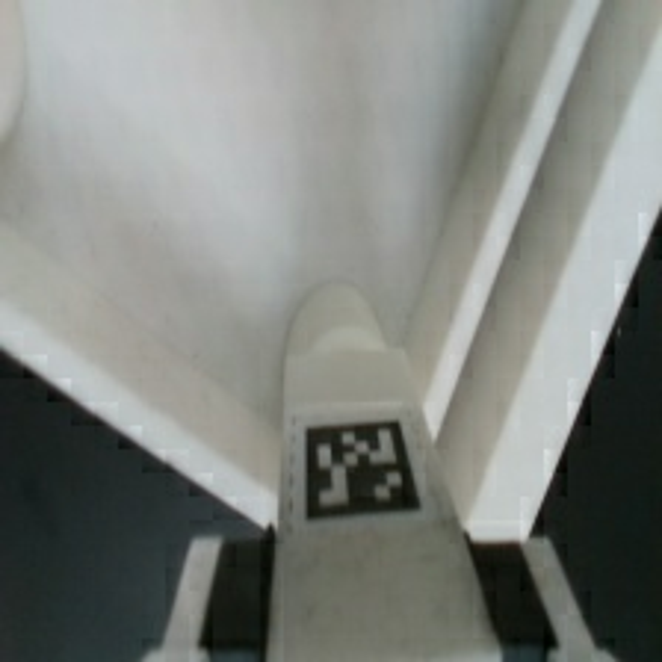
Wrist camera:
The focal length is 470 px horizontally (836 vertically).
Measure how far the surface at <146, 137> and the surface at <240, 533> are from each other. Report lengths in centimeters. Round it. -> 8 centimeters
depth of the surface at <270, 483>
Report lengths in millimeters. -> 129 millimeters
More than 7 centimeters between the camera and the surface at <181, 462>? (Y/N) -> Y
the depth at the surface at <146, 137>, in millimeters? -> 130 millimeters
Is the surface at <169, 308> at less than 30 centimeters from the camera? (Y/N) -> Y
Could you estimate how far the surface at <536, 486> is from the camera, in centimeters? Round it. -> 14 centimeters
